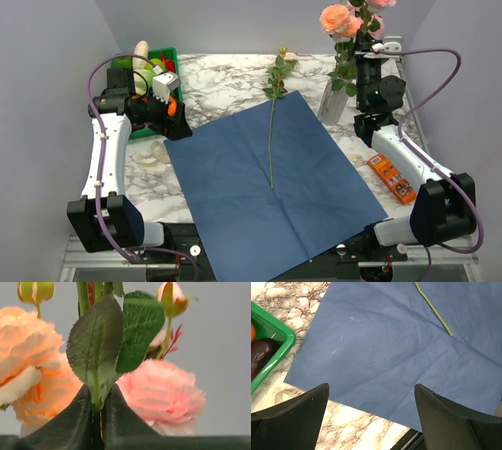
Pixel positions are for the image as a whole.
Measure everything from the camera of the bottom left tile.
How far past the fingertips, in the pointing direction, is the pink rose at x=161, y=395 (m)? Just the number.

0.02

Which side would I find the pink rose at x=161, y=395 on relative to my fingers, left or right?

right

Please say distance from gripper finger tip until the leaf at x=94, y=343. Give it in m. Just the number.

0.06

